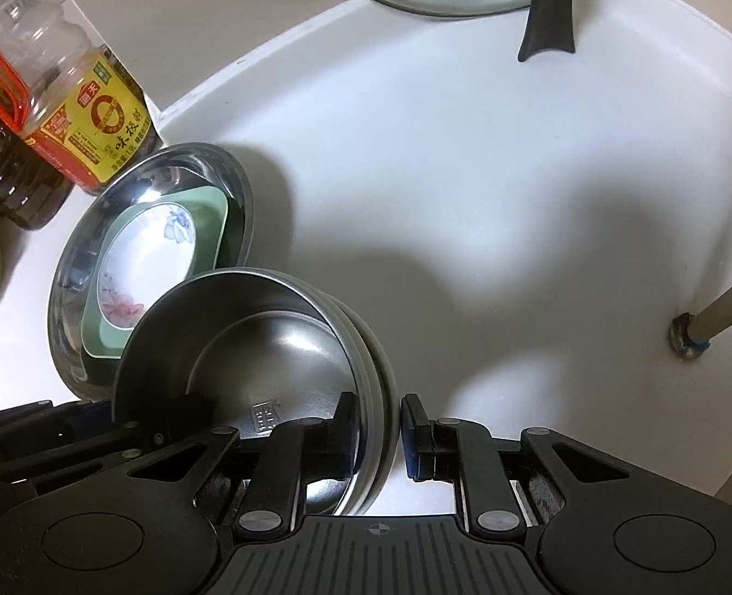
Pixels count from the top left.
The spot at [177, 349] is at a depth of 0.16 m.
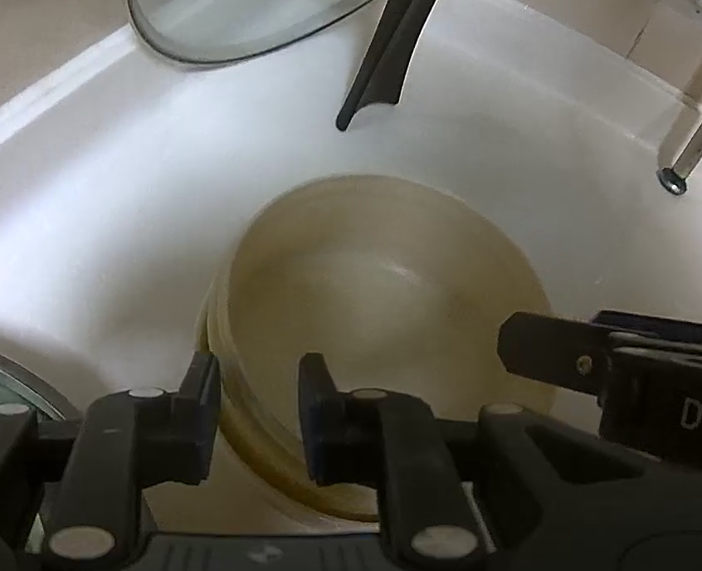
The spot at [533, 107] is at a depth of 0.48 m.
